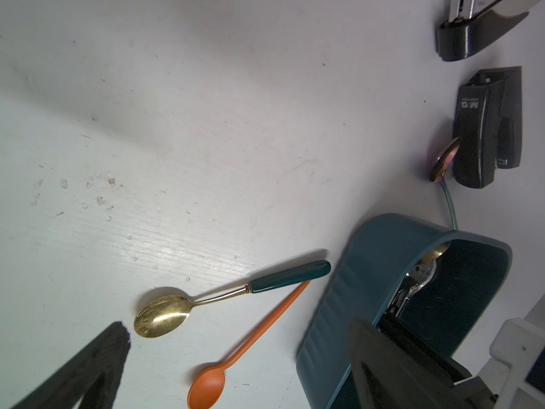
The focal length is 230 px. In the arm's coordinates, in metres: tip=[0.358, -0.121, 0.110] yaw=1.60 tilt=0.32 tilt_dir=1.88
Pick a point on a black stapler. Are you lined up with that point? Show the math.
Black stapler: at (486, 127)
Spot straight below the gripper: (203, 222)
Error right in the picture ≈ 0.251 m
Error up in the picture ≈ 0.064 m
Picture right, in the arm's axes = (cos(yaw), sin(yaw)) = (cos(1.60), sin(1.60)) = (-0.029, 1.000)
Picture up, in the arm's axes = (-sin(yaw), cos(yaw)) = (-1.000, -0.029)
Move = error right × picture right + error up × picture up = 0.251 × (-0.029, 1.000) + 0.064 × (-1.000, -0.029) = (-0.071, 0.249) m
New position = tip + move = (0.358, -0.121) + (-0.071, 0.249) = (0.287, 0.128) m
Distance to move = √((-0.071)² + 0.249²) = 0.259 m
Lined up (within 0.02 m)? 0.259 ≥ 0.02, so no
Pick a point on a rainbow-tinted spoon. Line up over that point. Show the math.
Rainbow-tinted spoon: at (446, 159)
Spot straight below the gripper: (203, 222)
Error right in the picture ≈ 0.239 m
Error up in the picture ≈ 0.034 m
Picture right, in the arm's axes = (cos(yaw), sin(yaw)) = (cos(1.60), sin(1.60)) = (-0.029, 1.000)
Picture up, in the arm's axes = (-sin(yaw), cos(yaw)) = (-1.000, -0.029)
Move = error right × picture right + error up × picture up = 0.239 × (-0.029, 1.000) + 0.034 × (-1.000, -0.029) = (-0.041, 0.238) m
New position = tip + move = (0.358, -0.121) + (-0.041, 0.238) = (0.317, 0.117) m
Distance to move = √((-0.041)² + 0.238²) = 0.242 m
Already lined up (within 0.02 m)? 0.242 ≥ 0.02, so no
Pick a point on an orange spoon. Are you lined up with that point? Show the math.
Orange spoon: at (205, 388)
Spot straight below the gripper: (203, 222)
Error right in the picture ≈ -0.011 m
Error up in the picture ≈ -0.184 m
Picture right, in the arm's axes = (cos(yaw), sin(yaw)) = (cos(1.60), sin(1.60)) = (-0.029, 1.000)
Picture up, in the arm's axes = (-sin(yaw), cos(yaw)) = (-1.000, -0.029)
Move = error right × picture right + error up × picture up = -0.011 × (-0.029, 1.000) + (-0.184) × (-1.000, -0.029) = (0.184, -0.006) m
New position = tip + move = (0.358, -0.121) + (0.184, -0.006) = (0.542, -0.127) m
Distance to move = √(0.184² + (-0.006)²) = 0.184 m
Lined up (within 0.02 m)? 0.184 ≥ 0.02, so no
